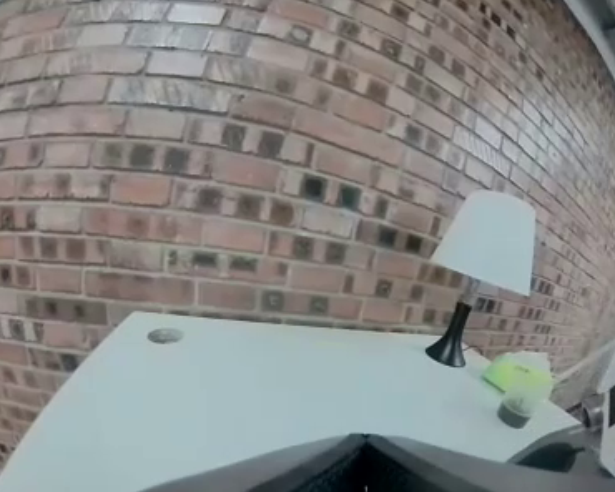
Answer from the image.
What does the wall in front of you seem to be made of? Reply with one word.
Brick
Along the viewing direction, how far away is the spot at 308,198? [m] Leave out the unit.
0.504
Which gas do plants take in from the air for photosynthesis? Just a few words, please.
Carbon dioxide
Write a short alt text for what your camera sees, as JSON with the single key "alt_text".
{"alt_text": "A white table with a small lamp on it, against a brick wall"}
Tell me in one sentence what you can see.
I see a mostly clear white table against a reddish brick wall, with a lamp that has a white shade and dark base on the right, near a bright green item and a small see-through container with something dark at one end.
